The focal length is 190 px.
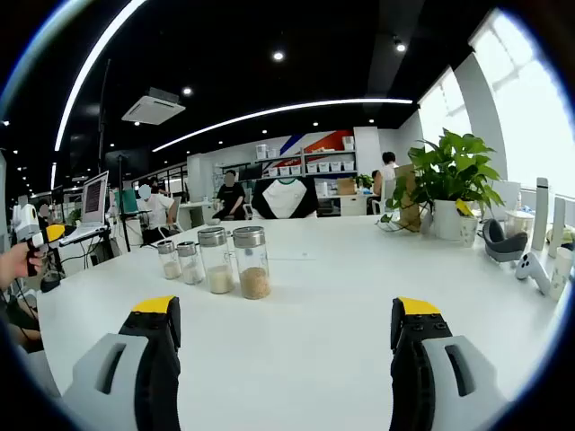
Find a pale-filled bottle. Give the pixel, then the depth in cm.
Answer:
(216,259), 31.8 cm

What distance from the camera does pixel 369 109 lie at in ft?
12.783

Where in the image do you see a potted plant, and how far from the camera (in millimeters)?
[446,184], 420 millimeters

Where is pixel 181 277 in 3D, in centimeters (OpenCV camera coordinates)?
(-25.1, 15.3, 39.1)

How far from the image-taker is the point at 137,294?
11.53 inches

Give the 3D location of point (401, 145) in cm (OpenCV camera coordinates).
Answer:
(323.2, -195.5, 432.6)

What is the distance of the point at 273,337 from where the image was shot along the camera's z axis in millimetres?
210

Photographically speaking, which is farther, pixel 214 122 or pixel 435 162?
pixel 214 122

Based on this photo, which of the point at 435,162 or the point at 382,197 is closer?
the point at 435,162

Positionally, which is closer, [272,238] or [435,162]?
[435,162]

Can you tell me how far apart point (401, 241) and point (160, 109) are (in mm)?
3537

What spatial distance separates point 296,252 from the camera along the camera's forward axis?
1.769 feet

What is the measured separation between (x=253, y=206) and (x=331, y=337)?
1214 mm

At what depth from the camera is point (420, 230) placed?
1.883ft

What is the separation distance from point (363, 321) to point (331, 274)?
0.165m

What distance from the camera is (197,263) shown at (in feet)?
1.230

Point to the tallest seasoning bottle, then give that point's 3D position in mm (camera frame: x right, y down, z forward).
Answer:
(251, 262), at (-57, 78, 299)

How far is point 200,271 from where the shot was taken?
38.1 centimetres

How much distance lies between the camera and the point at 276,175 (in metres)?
5.394

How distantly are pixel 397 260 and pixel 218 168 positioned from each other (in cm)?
608.5
